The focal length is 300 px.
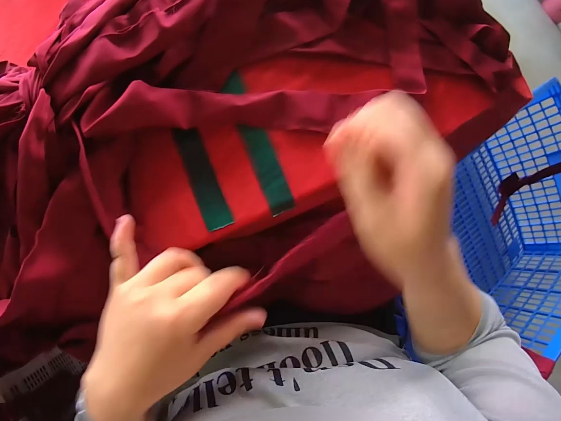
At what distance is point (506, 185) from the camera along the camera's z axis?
1152 millimetres

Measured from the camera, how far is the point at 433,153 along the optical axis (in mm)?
141

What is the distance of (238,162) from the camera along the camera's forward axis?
246 mm

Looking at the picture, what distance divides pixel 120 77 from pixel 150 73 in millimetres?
26

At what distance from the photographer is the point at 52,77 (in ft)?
0.548

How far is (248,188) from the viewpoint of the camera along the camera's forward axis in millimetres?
246

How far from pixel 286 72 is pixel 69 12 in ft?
0.888

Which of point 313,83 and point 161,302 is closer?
point 161,302

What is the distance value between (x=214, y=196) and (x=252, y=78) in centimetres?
11.6

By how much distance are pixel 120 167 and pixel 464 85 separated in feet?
1.313

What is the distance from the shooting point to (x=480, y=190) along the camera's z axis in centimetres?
114.1

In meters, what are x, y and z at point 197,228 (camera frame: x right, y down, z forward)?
(-0.067, 0.014, 0.235)

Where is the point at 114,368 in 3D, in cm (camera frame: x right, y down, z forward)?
(-10.2, 9.8, 14.7)

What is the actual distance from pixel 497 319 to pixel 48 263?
412 millimetres

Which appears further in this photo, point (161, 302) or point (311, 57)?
point (311, 57)

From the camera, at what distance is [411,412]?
0.547 ft

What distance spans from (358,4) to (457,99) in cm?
16.2

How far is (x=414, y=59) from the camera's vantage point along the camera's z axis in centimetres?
28.8

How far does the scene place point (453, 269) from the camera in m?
0.191

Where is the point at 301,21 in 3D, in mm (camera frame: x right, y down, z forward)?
(24, -195, 265)
